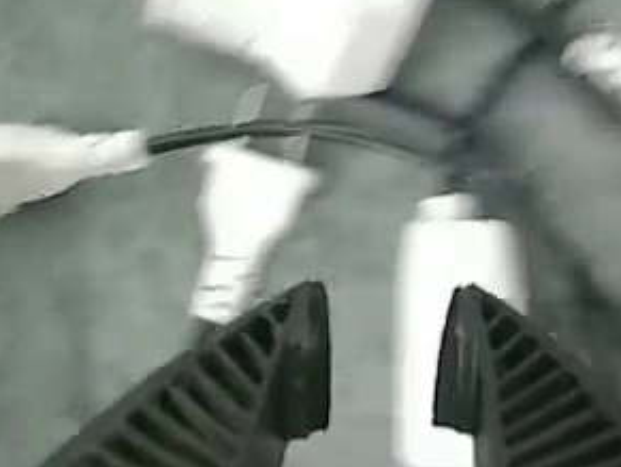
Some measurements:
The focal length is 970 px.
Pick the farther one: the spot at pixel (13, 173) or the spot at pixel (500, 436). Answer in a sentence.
In this photo, of the spot at pixel (13, 173) and the spot at pixel (500, 436), the more distant one is the spot at pixel (13, 173).
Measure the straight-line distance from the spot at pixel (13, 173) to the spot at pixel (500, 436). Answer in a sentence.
The estimated distance from the spot at pixel (500, 436) to the spot at pixel (13, 173) is 14.9 cm.
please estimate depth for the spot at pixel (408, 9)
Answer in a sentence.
The spot at pixel (408, 9) has a depth from the camera of 20.5 cm.
